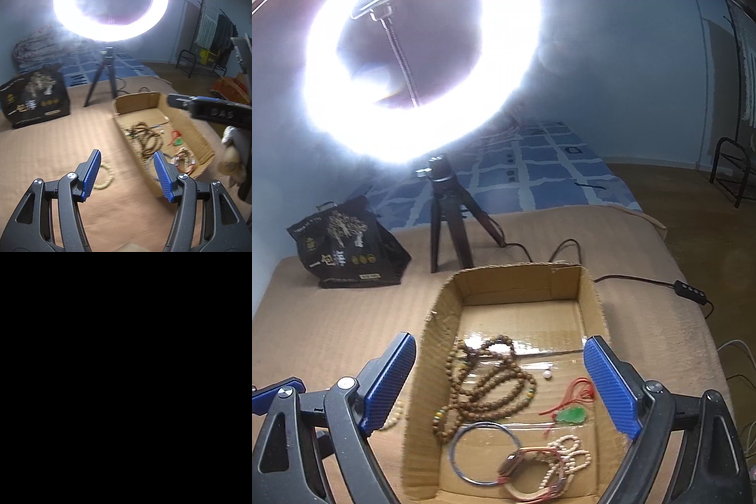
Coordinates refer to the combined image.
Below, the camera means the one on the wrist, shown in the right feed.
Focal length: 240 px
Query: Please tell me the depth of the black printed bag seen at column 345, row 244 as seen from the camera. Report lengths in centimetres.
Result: About 35.5 centimetres.
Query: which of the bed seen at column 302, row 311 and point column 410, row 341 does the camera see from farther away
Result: The bed seen at column 302, row 311.
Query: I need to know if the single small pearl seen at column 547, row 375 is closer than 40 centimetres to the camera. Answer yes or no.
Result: Yes.
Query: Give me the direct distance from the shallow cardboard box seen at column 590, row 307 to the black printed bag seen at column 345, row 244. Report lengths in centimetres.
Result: About 40.0 centimetres.
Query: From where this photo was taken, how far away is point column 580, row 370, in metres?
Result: About 0.227 metres.
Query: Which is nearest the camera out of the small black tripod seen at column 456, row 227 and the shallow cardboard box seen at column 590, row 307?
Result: The shallow cardboard box.
